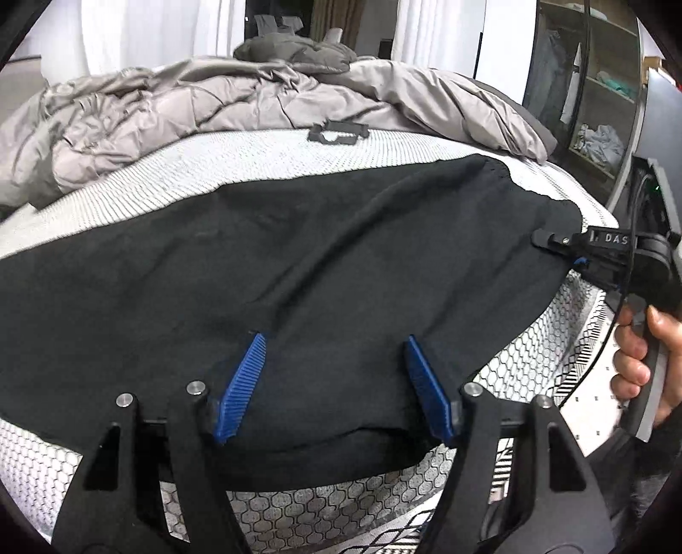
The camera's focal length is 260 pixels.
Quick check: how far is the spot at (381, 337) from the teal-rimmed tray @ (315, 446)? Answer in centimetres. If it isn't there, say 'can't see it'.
can't see it

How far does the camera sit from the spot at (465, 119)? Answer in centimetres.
51.6

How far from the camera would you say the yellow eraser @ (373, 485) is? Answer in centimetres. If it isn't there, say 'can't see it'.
can't see it

